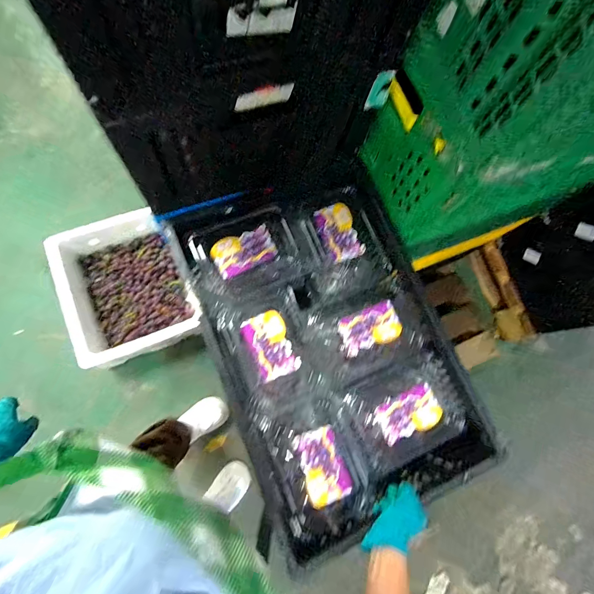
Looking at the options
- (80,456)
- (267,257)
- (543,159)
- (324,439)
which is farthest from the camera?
(267,257)

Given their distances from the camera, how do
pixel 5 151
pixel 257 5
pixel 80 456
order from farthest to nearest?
pixel 5 151
pixel 257 5
pixel 80 456

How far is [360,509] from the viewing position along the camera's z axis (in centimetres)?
55.4

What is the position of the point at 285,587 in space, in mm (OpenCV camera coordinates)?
(-16, 419, 487)

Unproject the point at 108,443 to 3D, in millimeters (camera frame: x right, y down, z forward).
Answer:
(-166, 129, 295)

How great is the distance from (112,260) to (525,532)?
2.103 meters

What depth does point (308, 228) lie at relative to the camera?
0.638 m

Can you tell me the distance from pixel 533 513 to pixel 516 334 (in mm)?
795

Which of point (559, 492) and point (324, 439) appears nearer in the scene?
point (324, 439)

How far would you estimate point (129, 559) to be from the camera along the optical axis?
0.203m

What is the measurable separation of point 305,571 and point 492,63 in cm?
71.0

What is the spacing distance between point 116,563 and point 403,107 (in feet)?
2.009

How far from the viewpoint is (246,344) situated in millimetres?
561

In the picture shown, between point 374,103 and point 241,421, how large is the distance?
1.803ft

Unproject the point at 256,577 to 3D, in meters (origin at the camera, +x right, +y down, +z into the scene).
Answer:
(-0.030, 0.207, 0.249)

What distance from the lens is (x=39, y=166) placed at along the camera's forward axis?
1510mm

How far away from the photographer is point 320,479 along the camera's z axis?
21.11 inches

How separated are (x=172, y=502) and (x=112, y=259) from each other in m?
1.263

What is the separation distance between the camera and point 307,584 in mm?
491

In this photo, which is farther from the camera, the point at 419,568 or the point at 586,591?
the point at 586,591

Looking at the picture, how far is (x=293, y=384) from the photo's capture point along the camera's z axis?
0.612 m

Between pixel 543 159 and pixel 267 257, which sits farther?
pixel 267 257

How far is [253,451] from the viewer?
0.558 metres
